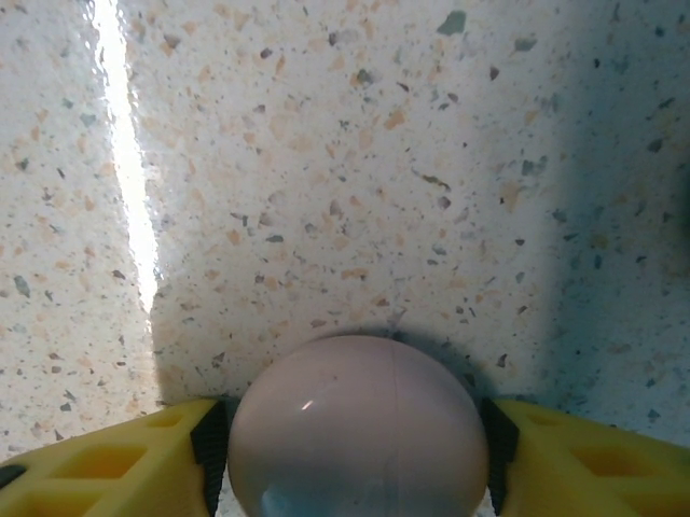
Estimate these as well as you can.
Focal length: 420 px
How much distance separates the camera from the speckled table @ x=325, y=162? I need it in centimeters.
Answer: 7.3 cm
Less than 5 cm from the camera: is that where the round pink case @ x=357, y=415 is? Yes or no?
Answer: no
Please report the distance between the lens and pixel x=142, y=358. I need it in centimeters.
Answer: 8.8 cm
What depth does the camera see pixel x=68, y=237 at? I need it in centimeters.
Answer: 7.9 cm
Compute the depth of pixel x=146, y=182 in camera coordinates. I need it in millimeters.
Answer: 75 mm
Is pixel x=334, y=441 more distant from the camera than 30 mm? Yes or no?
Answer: yes
